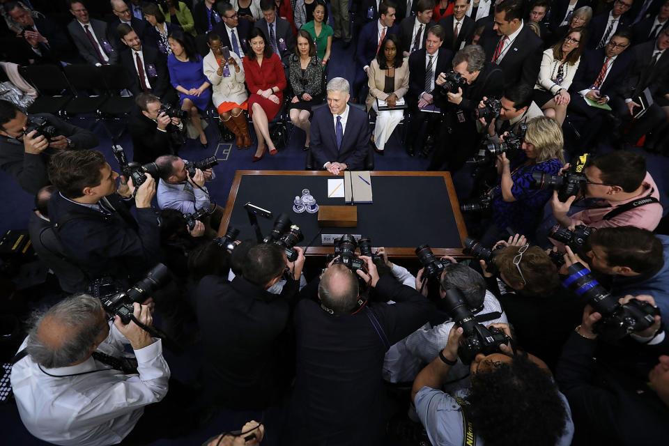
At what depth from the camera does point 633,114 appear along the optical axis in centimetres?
435

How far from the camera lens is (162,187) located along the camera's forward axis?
2914 millimetres

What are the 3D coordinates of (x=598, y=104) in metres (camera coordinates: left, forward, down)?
(-3.37, 4.27, -1.52)

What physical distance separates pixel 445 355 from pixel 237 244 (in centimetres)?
146

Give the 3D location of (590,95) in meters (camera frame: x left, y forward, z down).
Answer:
(-3.29, 4.29, -1.63)

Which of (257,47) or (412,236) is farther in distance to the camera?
(257,47)

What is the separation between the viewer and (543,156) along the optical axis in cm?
265

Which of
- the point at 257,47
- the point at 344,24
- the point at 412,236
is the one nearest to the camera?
the point at 412,236

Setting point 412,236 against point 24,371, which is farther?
point 412,236

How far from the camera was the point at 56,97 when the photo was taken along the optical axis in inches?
187

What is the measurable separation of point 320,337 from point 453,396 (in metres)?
0.78

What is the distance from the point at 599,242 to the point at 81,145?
4.09 m

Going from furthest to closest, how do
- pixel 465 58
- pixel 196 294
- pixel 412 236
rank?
1. pixel 465 58
2. pixel 412 236
3. pixel 196 294

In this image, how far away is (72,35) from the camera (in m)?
4.94

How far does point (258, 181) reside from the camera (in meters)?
3.25

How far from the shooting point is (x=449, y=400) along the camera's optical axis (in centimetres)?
158

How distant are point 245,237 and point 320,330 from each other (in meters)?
1.26

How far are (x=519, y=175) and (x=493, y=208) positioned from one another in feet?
1.48

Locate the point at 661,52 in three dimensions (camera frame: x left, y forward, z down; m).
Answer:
(-4.13, 4.22, -2.15)

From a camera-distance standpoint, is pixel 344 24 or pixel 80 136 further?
pixel 344 24

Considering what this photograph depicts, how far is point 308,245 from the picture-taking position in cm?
267

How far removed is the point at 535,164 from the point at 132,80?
16.9 feet

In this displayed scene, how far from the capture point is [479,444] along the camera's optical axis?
54.8 inches
